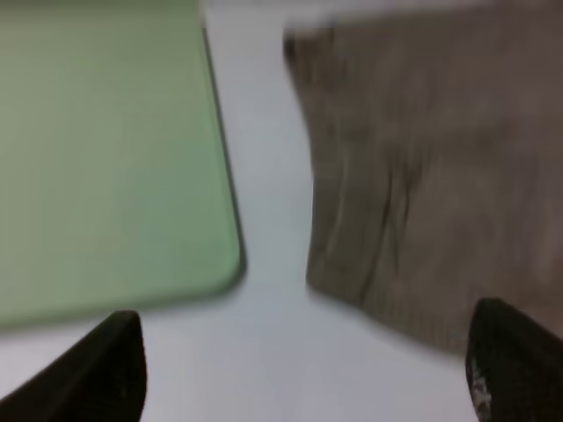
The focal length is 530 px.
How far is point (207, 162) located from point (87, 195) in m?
0.108

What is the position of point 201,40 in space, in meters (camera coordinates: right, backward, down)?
(-0.088, -0.600, -0.187)

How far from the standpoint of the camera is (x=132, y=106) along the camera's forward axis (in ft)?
1.752

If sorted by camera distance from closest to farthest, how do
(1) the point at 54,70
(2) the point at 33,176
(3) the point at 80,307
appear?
1. (3) the point at 80,307
2. (2) the point at 33,176
3. (1) the point at 54,70

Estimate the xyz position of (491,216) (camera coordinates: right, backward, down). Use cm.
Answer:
(17.7, -45.4, 0.7)

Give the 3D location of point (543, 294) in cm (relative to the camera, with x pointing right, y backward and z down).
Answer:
(20.4, -42.0, 6.7)

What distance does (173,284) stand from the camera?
1.375 feet

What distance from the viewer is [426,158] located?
47.9 centimetres

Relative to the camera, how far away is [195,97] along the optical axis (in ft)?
1.797

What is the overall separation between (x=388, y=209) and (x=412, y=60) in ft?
0.713

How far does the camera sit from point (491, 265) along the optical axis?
0.430m

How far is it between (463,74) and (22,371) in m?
0.488

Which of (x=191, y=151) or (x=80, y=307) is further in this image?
(x=191, y=151)

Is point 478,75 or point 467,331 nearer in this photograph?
point 467,331

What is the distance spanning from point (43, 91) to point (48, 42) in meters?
0.079

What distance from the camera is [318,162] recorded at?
1.622 feet

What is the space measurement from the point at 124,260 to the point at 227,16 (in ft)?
1.121

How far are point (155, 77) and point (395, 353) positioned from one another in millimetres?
364

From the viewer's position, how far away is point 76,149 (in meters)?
0.496

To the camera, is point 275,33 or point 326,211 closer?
point 326,211

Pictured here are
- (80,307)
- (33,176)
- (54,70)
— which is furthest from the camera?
(54,70)

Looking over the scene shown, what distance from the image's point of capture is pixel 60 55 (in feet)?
1.879

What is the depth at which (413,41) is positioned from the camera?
600 millimetres
